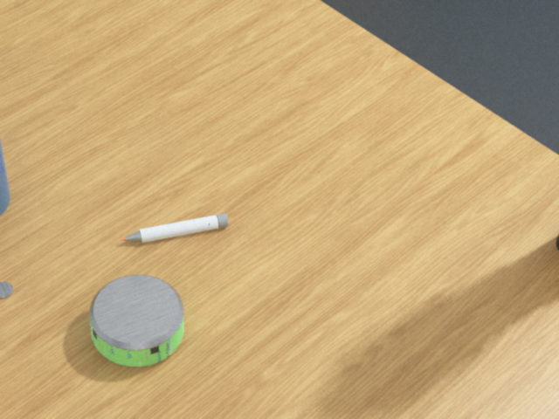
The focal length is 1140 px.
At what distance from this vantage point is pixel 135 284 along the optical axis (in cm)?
104.8

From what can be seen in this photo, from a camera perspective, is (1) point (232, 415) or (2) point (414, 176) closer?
(1) point (232, 415)

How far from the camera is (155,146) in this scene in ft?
3.995

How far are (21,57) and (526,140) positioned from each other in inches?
22.62

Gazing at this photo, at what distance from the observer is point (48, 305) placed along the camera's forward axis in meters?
1.070

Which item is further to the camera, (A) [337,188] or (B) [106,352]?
(A) [337,188]

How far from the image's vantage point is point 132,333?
1.012 meters

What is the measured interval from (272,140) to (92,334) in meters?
0.319

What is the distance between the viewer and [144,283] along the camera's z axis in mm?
1050

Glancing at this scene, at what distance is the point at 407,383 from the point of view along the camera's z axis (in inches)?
40.76

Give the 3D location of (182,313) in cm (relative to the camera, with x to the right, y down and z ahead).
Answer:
(-8.7, 9.4, 103.3)

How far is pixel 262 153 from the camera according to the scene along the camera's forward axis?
1.220 meters

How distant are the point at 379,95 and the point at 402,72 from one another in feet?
0.163

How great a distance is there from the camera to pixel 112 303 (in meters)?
1.032

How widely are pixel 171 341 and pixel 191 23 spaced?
1.568 ft

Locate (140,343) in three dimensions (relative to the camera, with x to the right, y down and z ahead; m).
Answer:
(-0.122, 0.118, 1.005)

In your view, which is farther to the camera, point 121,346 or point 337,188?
point 337,188

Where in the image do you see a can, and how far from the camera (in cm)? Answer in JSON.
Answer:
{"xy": [136, 320], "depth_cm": 102.1}
